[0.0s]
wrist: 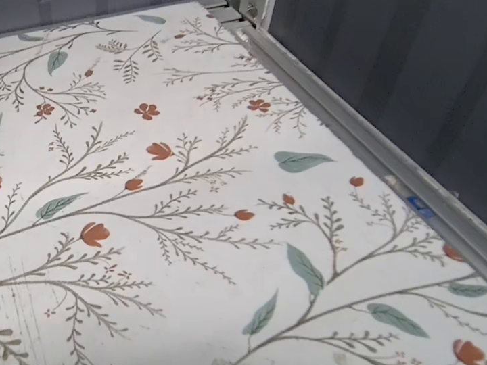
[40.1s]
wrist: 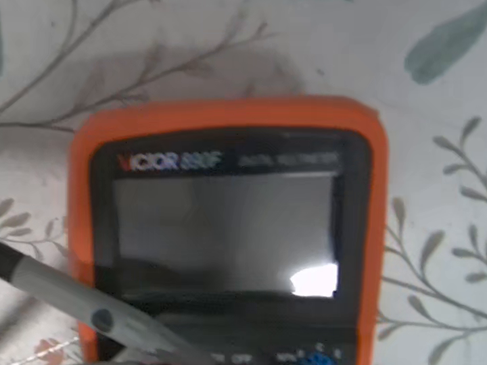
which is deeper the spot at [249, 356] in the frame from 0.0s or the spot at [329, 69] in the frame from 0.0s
spot at [329, 69] in the frame from 0.0s
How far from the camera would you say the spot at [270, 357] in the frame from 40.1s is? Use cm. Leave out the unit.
13.3
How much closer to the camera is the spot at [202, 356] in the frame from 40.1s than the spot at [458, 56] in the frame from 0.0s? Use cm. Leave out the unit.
20.8
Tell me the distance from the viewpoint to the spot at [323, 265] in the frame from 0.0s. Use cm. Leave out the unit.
26.9
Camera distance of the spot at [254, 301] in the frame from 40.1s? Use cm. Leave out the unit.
13.2
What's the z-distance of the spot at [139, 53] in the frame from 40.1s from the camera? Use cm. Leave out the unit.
15.9
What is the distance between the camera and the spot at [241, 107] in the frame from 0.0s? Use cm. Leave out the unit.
36.7
